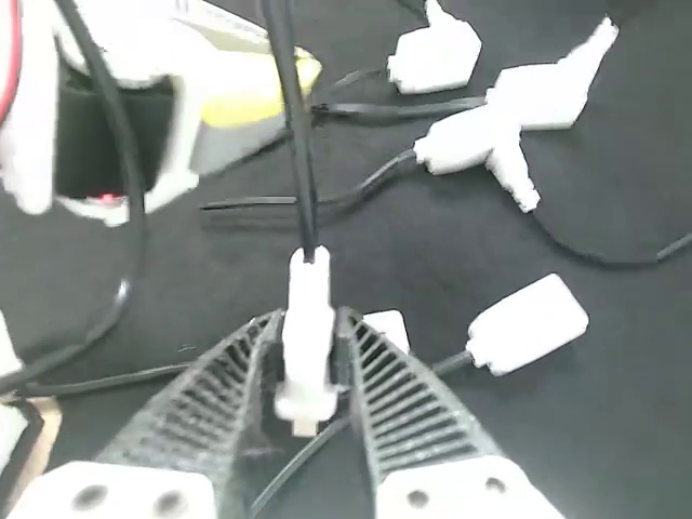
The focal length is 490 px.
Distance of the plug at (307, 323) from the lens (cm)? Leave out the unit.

11.3

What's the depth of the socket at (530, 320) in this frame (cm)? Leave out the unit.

23.2

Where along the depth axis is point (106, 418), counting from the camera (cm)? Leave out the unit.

22.7

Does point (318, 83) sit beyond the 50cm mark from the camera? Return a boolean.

False

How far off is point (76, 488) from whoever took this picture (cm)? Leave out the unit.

6.8

